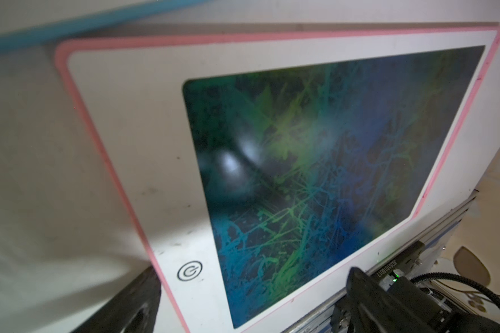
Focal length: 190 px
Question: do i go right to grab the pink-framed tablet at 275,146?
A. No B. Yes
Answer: B. Yes

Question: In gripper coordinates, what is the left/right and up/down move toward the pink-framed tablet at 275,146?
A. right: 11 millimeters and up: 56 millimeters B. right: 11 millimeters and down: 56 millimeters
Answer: A. right: 11 millimeters and up: 56 millimeters

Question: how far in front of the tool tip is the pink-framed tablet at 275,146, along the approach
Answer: 25 millimeters

